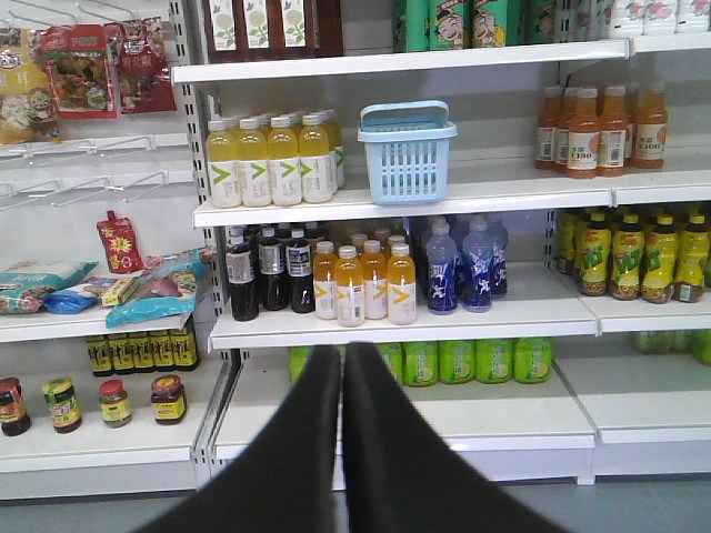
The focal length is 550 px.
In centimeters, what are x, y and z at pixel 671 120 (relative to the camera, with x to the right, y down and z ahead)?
(85.5, -32.7, 143.4)

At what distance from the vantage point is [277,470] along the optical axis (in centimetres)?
7.1

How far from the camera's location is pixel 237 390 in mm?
1511

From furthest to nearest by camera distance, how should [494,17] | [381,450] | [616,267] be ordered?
[616,267] → [494,17] → [381,450]

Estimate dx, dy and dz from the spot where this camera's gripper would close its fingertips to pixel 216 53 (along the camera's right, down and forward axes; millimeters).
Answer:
(-253, -418, 992)

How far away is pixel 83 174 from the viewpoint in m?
1.49

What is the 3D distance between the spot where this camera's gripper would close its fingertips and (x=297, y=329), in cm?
118.6

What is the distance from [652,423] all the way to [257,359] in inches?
40.95

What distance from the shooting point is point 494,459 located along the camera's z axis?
130.6 centimetres

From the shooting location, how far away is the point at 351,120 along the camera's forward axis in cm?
146.4

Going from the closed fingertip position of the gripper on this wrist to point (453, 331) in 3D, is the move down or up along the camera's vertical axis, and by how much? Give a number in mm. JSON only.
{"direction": "down", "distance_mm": 165}

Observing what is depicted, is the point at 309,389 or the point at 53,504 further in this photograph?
the point at 53,504

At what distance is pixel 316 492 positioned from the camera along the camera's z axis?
2.58 inches

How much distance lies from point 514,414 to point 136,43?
1286 mm

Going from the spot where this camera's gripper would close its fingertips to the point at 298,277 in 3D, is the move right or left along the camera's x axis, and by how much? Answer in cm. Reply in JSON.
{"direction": "left", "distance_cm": 10.5}

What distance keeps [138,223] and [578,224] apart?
46.27 inches

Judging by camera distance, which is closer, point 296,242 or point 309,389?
point 309,389

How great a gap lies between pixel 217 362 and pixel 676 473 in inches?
48.14

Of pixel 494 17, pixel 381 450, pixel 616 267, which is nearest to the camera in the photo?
pixel 381 450

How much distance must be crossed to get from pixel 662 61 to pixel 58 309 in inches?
62.66

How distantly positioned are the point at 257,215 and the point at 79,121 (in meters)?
0.62

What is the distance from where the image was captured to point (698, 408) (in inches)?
51.71

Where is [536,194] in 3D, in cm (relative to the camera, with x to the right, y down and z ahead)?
(40.9, -10.8, 115.8)

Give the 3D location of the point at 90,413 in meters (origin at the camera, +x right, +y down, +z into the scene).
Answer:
(-0.650, 0.434, 1.439)

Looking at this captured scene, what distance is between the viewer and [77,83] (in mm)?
1364

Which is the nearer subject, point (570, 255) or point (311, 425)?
point (311, 425)

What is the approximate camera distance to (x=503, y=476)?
1.33 metres
